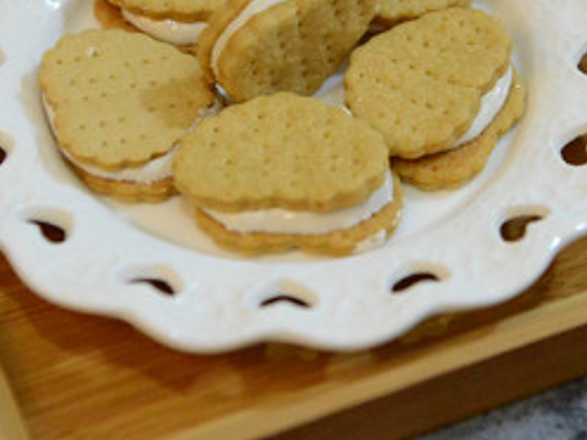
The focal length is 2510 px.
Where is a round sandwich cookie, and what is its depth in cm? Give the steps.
Location: (289, 178)
Endpoints: (176, 162), (398, 195)
Apparent span = sqrt((398 - 176)**2 + (195 - 162)**2) = 224 px
Actual span ~ 5.9 cm
Depth = focal length * actual span / apparent span = 2510 * 5.9 / 224 = 66.1 cm
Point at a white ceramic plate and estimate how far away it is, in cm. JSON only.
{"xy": [162, 235], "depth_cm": 66.8}
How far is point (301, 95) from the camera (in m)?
0.687
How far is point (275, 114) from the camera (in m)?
0.671
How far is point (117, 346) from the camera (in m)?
0.658
